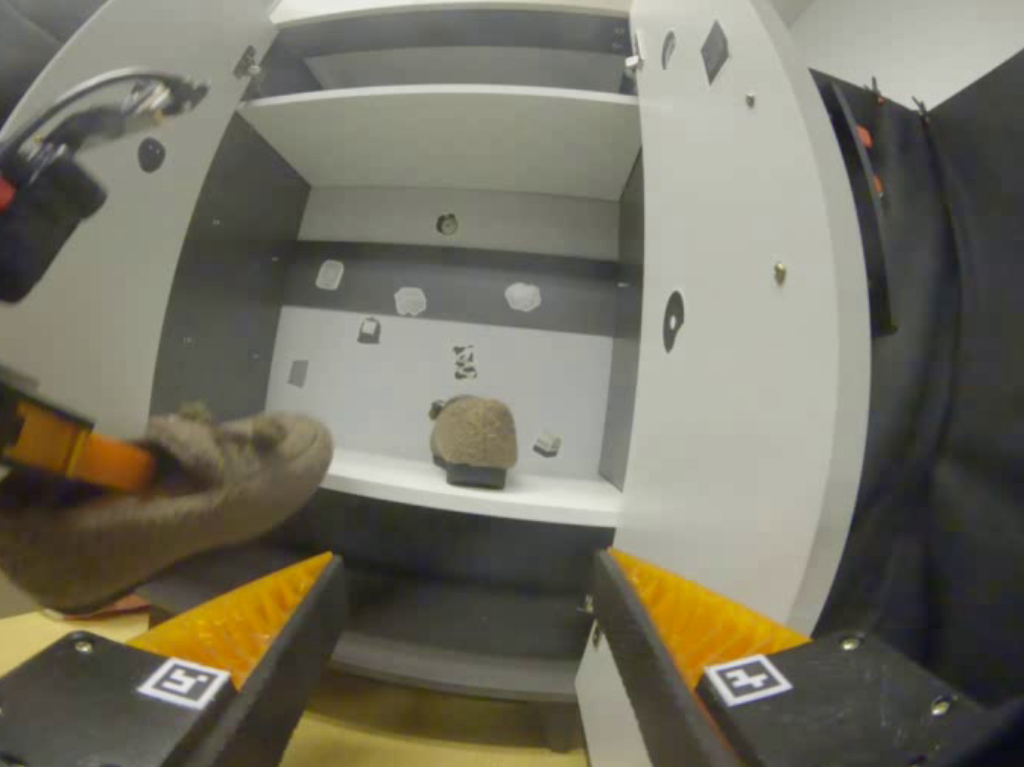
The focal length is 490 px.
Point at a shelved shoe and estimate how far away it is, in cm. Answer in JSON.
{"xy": [473, 436], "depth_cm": 42.1}
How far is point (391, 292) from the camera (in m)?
0.703
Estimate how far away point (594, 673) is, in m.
0.294
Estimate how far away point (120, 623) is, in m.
0.429
